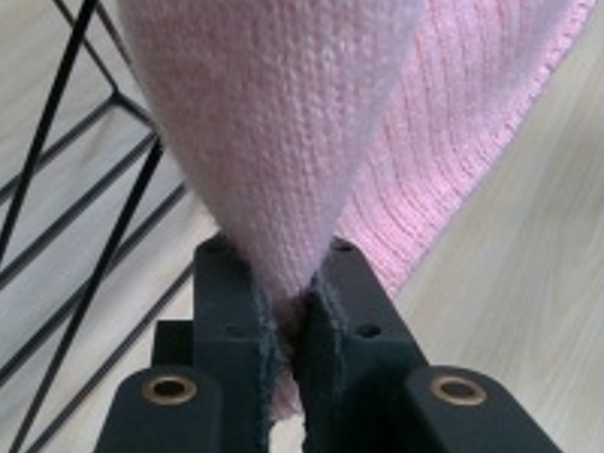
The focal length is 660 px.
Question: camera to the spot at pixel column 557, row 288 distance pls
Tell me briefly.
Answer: Along the camera's viewing axis, the spot at pixel column 557, row 288 is 380 millimetres out.

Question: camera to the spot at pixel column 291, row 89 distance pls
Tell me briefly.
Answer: Along the camera's viewing axis, the spot at pixel column 291, row 89 is 79 millimetres out.

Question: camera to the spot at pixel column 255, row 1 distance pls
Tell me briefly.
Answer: Along the camera's viewing axis, the spot at pixel column 255, row 1 is 73 millimetres out.

